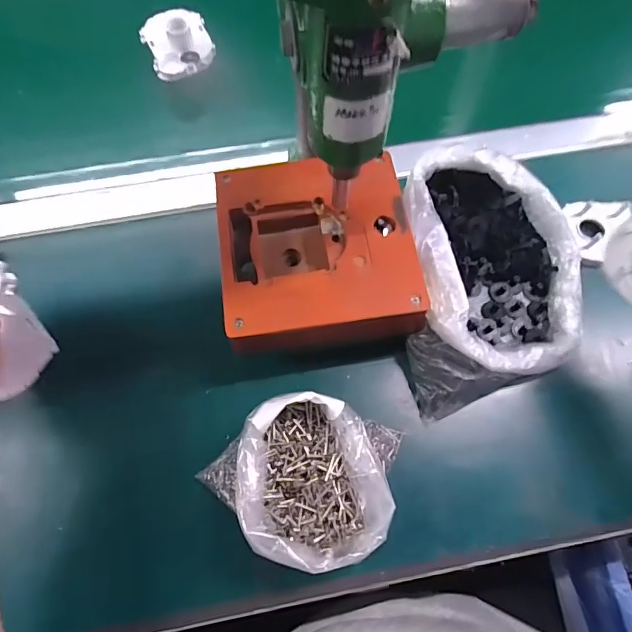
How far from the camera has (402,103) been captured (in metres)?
1.098

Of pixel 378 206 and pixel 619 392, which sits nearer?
pixel 378 206

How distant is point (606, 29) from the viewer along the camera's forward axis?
3.551ft

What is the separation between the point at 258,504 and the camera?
29.0cm

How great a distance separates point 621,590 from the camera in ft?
1.489

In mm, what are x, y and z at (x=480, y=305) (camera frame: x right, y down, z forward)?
(149, -9, 400)

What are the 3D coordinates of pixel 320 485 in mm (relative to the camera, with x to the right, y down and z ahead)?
(3, 117, 305)

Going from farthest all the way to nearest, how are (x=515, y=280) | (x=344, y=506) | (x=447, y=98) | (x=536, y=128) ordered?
(x=447, y=98), (x=536, y=128), (x=515, y=280), (x=344, y=506)

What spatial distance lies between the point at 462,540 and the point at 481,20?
0.336 meters

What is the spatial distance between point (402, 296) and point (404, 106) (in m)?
0.936

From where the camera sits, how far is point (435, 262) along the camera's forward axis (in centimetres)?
35.4

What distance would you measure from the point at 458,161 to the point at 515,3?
18.2cm

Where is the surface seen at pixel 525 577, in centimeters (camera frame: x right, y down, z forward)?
(24.9, 31.1, 52.6)

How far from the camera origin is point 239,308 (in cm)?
32.2

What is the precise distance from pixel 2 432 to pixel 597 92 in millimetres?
1529

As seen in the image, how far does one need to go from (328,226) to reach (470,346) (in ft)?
0.482

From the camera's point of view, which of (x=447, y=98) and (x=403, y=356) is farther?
(x=447, y=98)

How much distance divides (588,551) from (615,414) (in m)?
0.183

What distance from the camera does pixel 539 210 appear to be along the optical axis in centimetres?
39.4

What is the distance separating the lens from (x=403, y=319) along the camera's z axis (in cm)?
35.7

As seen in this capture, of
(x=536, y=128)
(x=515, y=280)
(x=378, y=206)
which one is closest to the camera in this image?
(x=378, y=206)

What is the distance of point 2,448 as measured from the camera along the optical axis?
357 mm

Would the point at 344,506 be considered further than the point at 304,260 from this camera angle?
No
